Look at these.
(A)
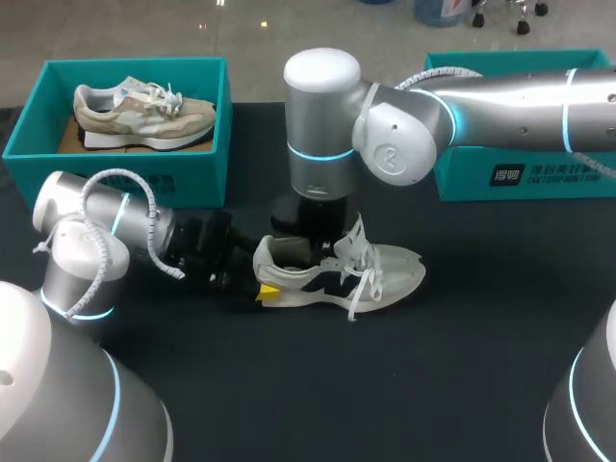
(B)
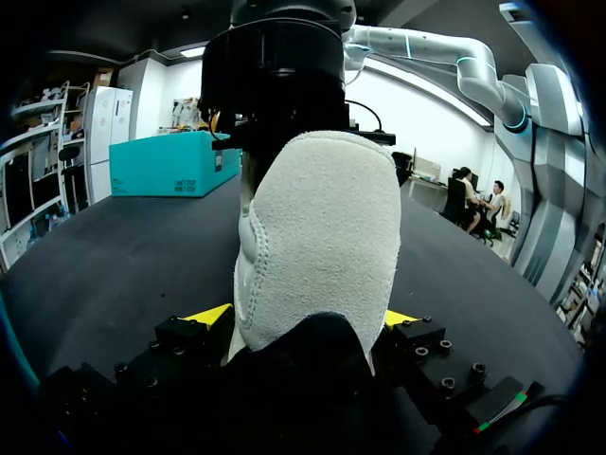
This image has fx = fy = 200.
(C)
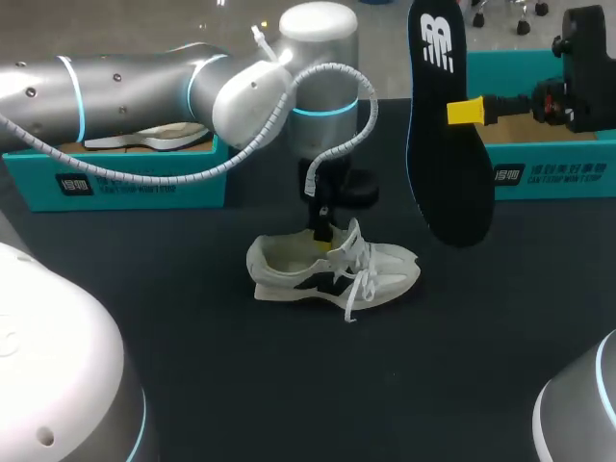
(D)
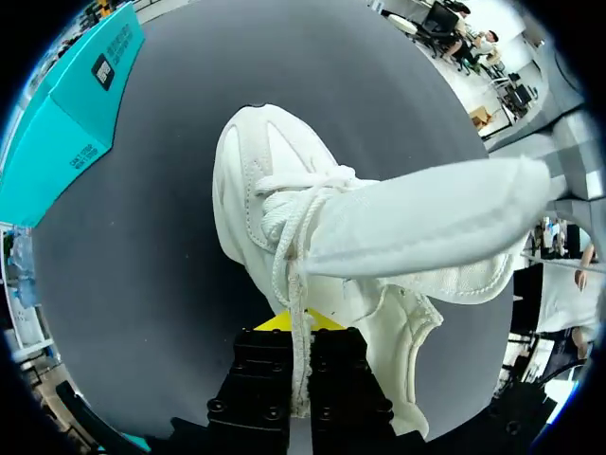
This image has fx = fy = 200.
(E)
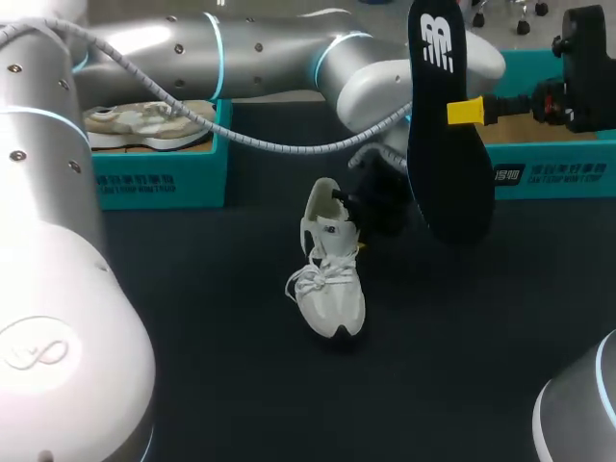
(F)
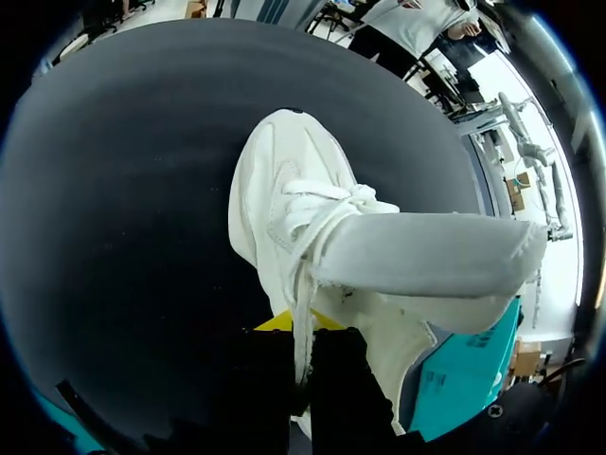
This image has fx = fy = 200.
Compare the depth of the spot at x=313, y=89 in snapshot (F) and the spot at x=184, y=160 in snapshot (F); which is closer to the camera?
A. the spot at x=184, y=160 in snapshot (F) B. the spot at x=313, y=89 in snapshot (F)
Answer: A. the spot at x=184, y=160 in snapshot (F)
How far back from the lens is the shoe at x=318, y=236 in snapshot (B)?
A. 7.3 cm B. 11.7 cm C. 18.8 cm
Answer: A. 7.3 cm
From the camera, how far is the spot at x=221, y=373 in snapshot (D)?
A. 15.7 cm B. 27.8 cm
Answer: A. 15.7 cm
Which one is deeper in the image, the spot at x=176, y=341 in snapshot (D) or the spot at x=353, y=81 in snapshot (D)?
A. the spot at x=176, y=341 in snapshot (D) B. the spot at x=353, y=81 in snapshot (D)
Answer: B. the spot at x=353, y=81 in snapshot (D)
